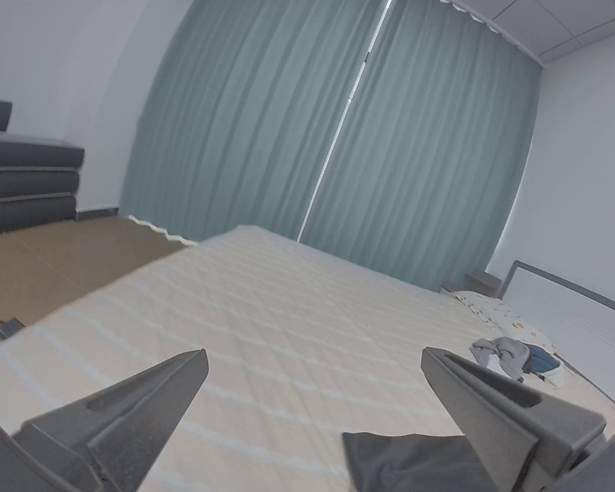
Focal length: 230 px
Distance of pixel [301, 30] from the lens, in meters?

1.41 m

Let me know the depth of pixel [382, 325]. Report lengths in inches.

30 in

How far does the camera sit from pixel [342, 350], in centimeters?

54 cm

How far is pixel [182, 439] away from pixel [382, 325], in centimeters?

68 cm

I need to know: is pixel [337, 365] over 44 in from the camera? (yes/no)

no

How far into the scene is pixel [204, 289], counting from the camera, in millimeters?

575 mm

